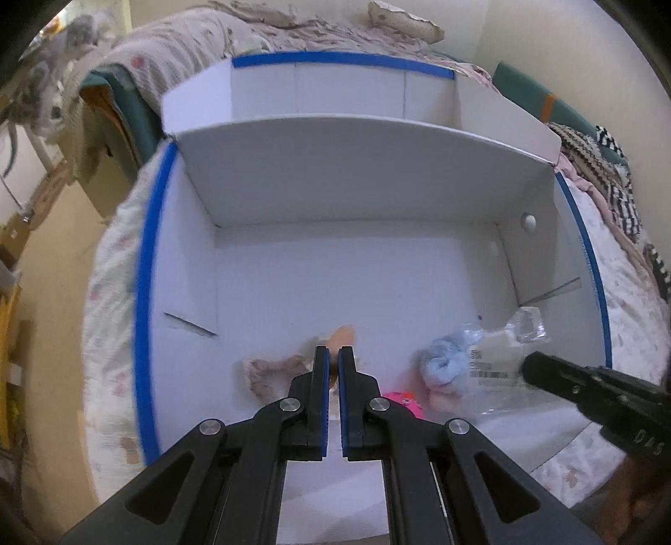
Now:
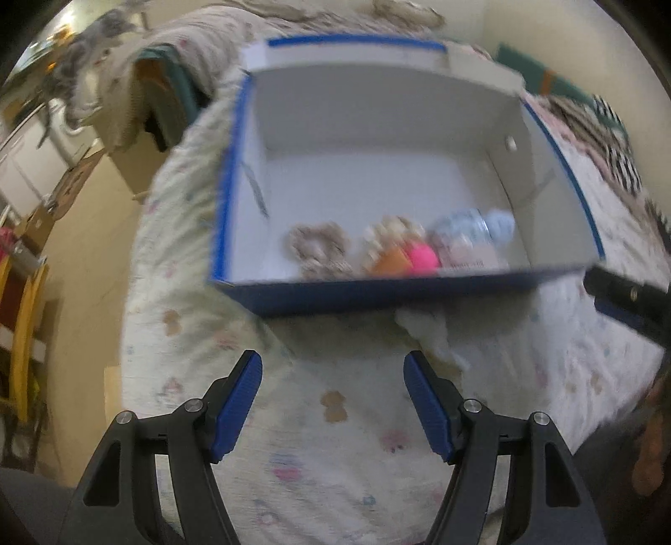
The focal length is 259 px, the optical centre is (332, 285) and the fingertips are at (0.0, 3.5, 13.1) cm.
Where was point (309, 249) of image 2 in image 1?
[266, 389]
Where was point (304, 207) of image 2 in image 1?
[263, 319]
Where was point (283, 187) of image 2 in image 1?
[236, 290]
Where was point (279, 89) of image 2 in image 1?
[220, 157]
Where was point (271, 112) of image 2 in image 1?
[213, 187]
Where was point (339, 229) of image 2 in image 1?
[304, 360]
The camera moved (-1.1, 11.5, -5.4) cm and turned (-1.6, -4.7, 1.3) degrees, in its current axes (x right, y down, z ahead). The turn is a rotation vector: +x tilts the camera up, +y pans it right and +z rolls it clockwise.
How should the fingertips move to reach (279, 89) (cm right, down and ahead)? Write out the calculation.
Same point in image 1: (220, 157)
Lens distortion: too large to triangulate
Estimated depth: about 21.1 cm
Right of the camera: about -5.6 cm
Down from the camera: about -20.6 cm
Offset = (right, down, depth) - fingertips = (-5.6, -20.6, 21.1) - (0.0, 3.5, 13.1) = (-5.6, -24.1, 8.0) cm
If I closed now, would that point be between the fingertips? no
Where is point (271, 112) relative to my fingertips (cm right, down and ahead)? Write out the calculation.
Same point in image 1: (213, 187)
Lens distortion: too large to triangulate
Estimated depth: about 24.0 cm
Right of the camera: about -7.0 cm
Down from the camera: about -19.5 cm
Offset = (right, down, depth) - fingertips = (-7.0, -19.5, 24.0) - (0.0, 3.5, 13.1) = (-7.0, -23.0, 10.9) cm
If I closed now, would that point be between the fingertips? no
